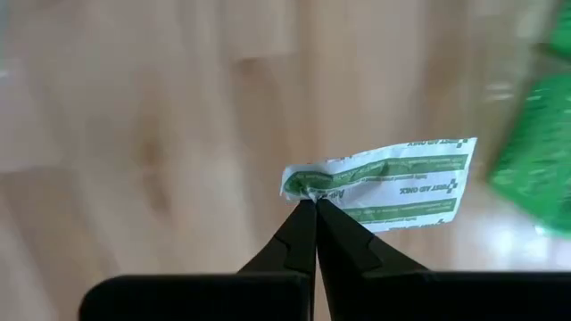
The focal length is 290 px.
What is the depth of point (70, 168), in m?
0.162
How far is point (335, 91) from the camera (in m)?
0.188
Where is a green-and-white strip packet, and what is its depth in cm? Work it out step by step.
Location: (395, 185)
Edge pixels: (290, 199), (465, 178)
Size in pixels = √((465 − 290)² + (199 − 178)²) = 176 px
True size ≈ 6.6 cm
Depth = focal length × true size / size in pixels = 290 × 6.6 / 176 = 10.9 cm
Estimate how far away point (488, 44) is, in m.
0.205
